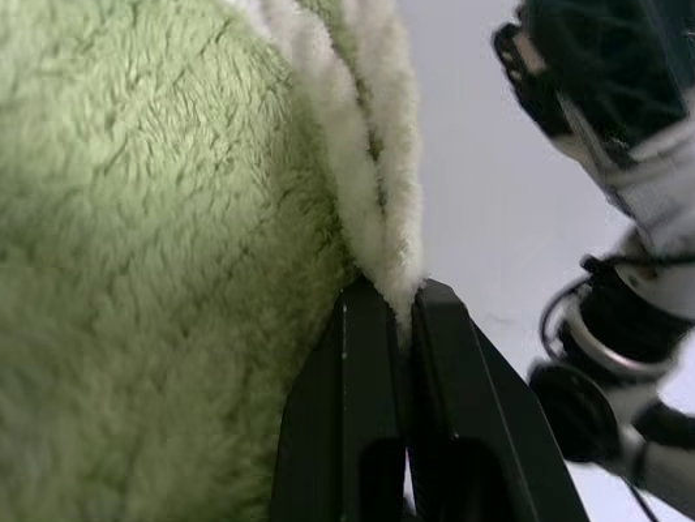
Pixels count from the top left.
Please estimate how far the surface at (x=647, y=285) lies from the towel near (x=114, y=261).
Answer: That's roughly 25.4cm.
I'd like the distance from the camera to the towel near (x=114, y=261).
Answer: I'd say 7.4cm.
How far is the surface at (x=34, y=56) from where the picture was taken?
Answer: The surface at (x=34, y=56) sits about 6.9cm away.
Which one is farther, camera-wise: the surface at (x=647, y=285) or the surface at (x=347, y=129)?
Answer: I think the surface at (x=647, y=285).
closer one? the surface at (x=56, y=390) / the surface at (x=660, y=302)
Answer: The surface at (x=56, y=390) is nearer.
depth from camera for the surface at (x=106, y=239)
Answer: Looks like 7.3cm.
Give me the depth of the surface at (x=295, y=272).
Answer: The depth is 8.9cm.
